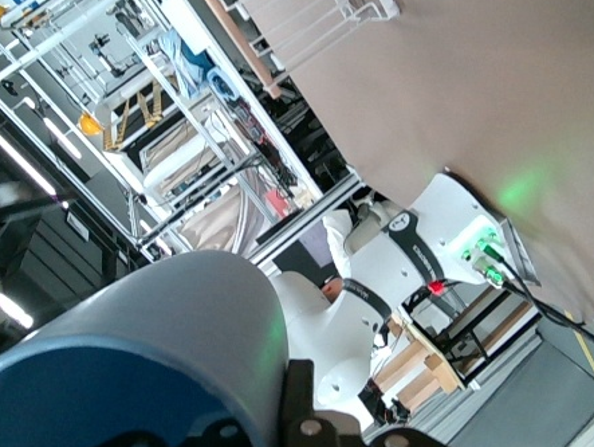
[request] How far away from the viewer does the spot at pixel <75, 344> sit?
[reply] Estimated at 0.115 m.
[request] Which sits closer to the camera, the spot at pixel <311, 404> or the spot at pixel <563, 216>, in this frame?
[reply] The spot at pixel <311, 404> is in front.
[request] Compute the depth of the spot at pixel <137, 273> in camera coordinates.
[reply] It's roughly 0.152 m from the lens.
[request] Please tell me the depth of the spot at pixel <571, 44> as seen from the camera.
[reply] Estimated at 0.411 m.
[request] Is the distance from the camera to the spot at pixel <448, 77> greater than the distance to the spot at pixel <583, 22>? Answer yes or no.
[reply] yes
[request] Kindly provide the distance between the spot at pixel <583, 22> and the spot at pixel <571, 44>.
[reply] 0.028 m or so.
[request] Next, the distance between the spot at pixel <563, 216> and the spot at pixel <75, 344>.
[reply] Best guess: 0.601 m.
